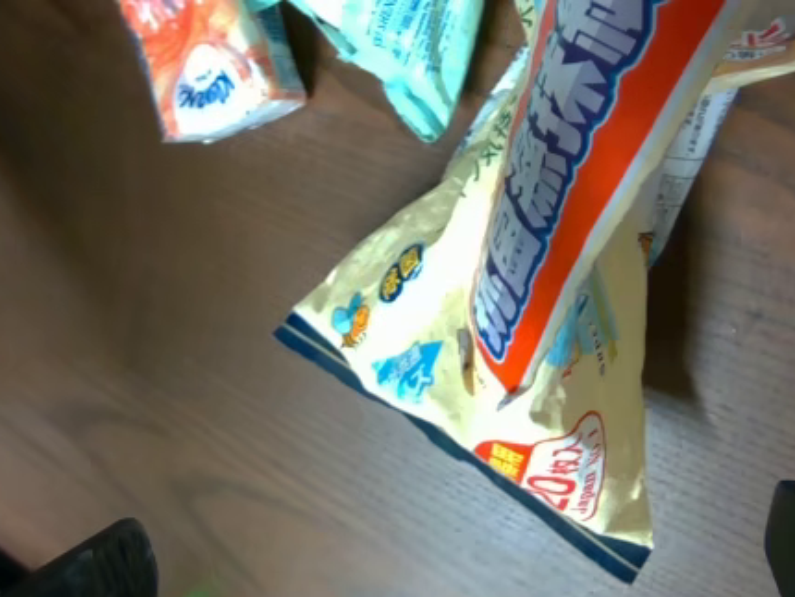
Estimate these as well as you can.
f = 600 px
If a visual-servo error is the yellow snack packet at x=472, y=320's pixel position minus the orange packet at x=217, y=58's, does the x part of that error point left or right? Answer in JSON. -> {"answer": "right"}
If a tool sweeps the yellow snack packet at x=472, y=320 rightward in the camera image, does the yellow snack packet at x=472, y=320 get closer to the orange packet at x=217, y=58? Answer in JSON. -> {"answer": "no"}
